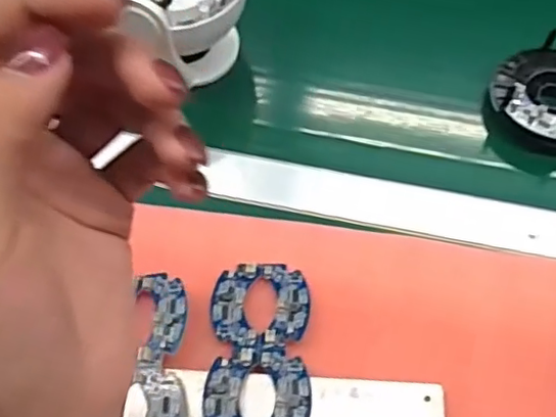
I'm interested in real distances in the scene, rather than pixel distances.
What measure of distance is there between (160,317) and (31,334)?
0.24 m

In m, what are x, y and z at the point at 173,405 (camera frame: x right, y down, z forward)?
(-0.064, 0.121, 0.366)

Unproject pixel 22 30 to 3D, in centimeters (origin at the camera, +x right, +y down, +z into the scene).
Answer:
(-6.3, -4.3, 15.7)

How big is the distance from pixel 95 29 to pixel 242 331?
271mm

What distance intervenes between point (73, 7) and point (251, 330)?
0.28 m

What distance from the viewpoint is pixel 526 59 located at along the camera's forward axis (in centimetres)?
52.7

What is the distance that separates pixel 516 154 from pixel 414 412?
0.26 meters

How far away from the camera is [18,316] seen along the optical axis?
0.501 feet

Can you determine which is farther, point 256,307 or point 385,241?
point 385,241

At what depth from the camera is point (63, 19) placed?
0.15 metres

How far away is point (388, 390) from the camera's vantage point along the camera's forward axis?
0.38m

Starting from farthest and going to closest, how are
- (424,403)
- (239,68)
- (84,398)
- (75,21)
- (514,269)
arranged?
(239,68) → (514,269) → (424,403) → (84,398) → (75,21)

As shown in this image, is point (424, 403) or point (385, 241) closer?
point (424, 403)

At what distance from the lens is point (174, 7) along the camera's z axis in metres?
0.49

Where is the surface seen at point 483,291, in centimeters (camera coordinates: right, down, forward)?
(14.7, 6.0, 42.2)

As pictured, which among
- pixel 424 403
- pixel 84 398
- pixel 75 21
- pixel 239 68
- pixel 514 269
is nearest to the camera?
pixel 75 21

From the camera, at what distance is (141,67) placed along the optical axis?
0.16 m

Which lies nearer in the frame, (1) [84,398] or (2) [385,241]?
(1) [84,398]

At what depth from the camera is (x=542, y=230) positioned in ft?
1.48

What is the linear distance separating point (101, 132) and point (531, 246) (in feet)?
1.15

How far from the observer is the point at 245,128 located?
0.59m

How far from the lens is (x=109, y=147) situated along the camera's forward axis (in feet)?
0.68

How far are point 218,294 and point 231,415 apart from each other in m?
0.08
